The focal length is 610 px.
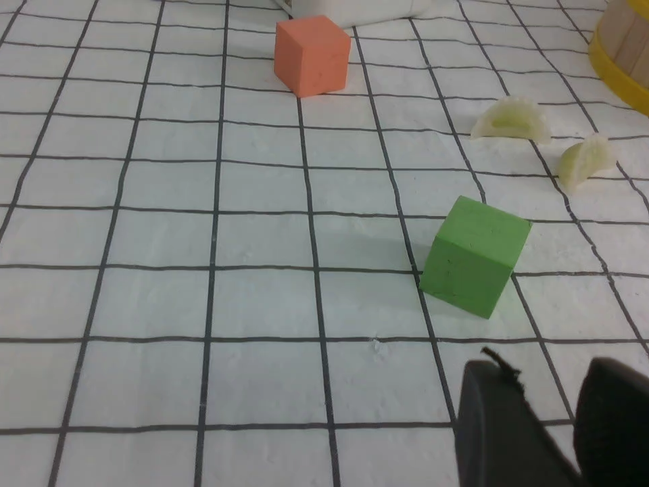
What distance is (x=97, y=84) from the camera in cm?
39.5

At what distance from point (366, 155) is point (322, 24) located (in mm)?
101

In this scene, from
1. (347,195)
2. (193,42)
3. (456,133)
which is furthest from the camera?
(193,42)

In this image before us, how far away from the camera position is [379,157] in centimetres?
36.9

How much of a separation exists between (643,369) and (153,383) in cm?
21.2

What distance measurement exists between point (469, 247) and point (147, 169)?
0.595 feet

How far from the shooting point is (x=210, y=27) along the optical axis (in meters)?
0.469

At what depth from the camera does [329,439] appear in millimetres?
234

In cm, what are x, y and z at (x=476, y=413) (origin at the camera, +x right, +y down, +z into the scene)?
(2.5, 2.8, 10.2)

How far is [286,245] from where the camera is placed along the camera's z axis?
307mm

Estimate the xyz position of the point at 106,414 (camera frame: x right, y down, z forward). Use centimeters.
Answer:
(-8.3, 6.5, 23.1)

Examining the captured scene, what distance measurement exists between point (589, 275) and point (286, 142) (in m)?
0.184

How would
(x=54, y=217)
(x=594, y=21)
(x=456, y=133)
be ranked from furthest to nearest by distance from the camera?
1. (x=594, y=21)
2. (x=456, y=133)
3. (x=54, y=217)

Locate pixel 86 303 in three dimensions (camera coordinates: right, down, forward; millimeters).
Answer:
(-105, 27, 268)

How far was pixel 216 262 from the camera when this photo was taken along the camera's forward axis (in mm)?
294

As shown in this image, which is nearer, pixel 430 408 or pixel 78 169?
pixel 430 408

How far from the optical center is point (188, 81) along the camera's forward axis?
1.343 feet

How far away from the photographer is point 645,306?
0.992ft

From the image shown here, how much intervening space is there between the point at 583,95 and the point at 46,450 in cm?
40.9

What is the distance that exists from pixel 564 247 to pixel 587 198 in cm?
5.0

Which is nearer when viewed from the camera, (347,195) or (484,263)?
(484,263)

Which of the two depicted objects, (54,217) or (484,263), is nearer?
(484,263)

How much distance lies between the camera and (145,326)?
0.262m
